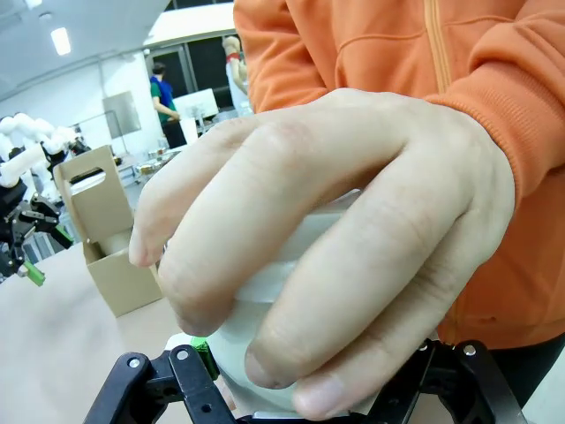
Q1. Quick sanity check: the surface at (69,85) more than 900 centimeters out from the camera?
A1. Nope

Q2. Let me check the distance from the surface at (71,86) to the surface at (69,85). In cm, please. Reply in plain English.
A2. Straight-line distance, the surface at (71,86) to the surface at (69,85): 5.9 centimeters.

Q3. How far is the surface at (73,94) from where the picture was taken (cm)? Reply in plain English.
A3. Measured from the camera, the surface at (73,94) is 474.7 centimeters away.

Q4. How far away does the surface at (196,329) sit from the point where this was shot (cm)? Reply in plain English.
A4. The surface at (196,329) appears at a camera distance of 8.4 centimeters.

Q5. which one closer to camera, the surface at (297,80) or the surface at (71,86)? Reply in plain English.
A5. Between the surface at (297,80) and the surface at (71,86), the one that comes first in depth is the surface at (297,80).

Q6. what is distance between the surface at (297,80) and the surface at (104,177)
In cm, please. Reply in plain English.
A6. The surface at (297,80) and the surface at (104,177) are 31.4 centimeters apart.

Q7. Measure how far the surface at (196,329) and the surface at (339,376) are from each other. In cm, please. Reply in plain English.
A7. Going straight from the surface at (196,329) to the surface at (339,376) covers 4.1 centimeters.

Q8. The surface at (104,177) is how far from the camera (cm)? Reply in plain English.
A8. Measured from the camera, the surface at (104,177) is 42.7 centimeters away.

